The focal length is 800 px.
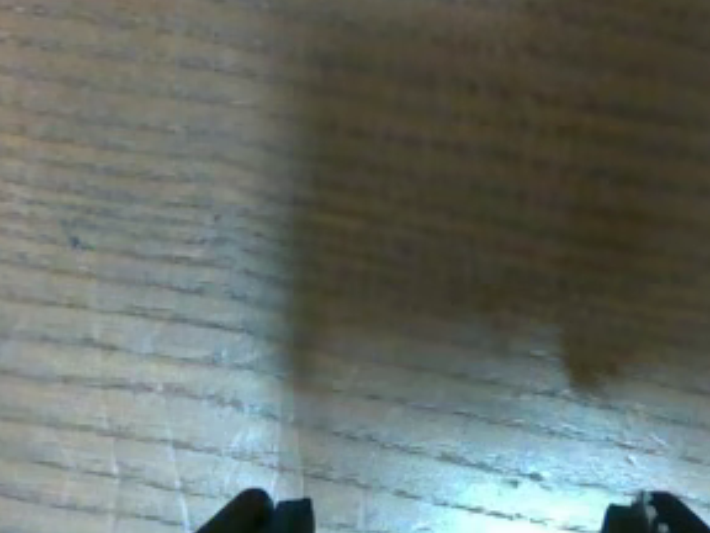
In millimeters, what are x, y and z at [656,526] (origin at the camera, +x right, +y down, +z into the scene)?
(32, 28, 82)

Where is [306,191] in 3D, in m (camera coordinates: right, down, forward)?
(-0.006, -0.011, 0.117)

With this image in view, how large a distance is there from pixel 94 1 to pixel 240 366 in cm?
5.6

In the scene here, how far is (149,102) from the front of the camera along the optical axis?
118 mm

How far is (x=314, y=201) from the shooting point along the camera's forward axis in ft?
0.383

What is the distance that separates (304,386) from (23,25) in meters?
0.065

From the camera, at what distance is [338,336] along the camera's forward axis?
120 mm

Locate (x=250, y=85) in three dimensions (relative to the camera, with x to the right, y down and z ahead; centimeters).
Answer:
(-1.4, -2.6, 11.6)

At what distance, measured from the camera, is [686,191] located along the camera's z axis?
108 mm

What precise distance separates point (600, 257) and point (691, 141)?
2.1 cm

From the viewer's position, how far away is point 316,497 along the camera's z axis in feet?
0.410

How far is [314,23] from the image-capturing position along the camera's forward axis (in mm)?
112

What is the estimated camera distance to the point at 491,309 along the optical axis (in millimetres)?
115

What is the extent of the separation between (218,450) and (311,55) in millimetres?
61

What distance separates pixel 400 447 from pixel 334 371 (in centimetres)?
1.5

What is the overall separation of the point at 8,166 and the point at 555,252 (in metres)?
0.081

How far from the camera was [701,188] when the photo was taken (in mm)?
107

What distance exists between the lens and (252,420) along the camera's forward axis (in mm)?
124
